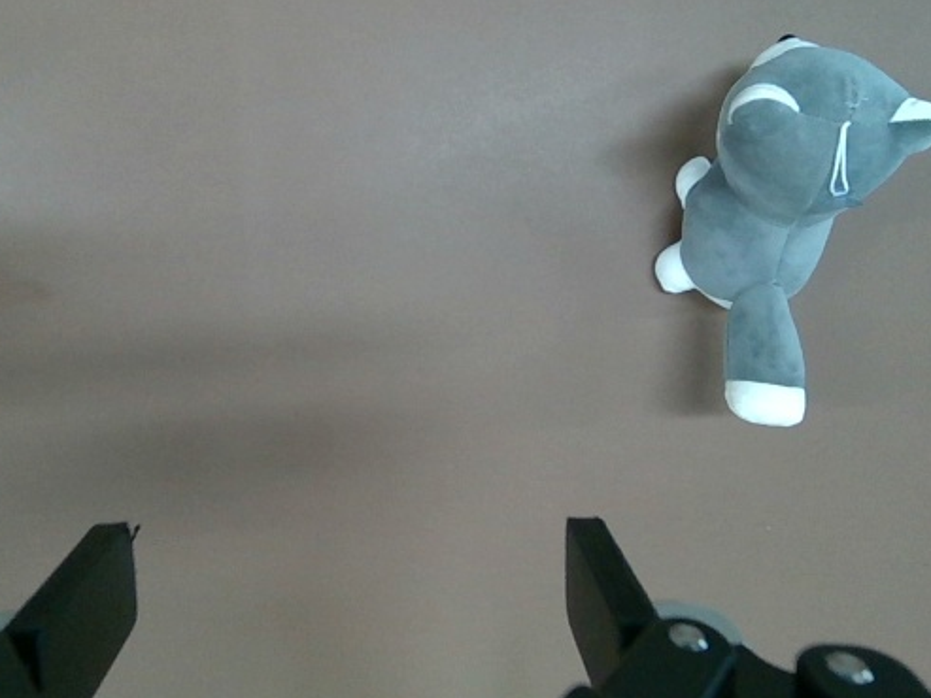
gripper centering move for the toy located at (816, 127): Right: 10.8 inches; up: 4.4 inches.
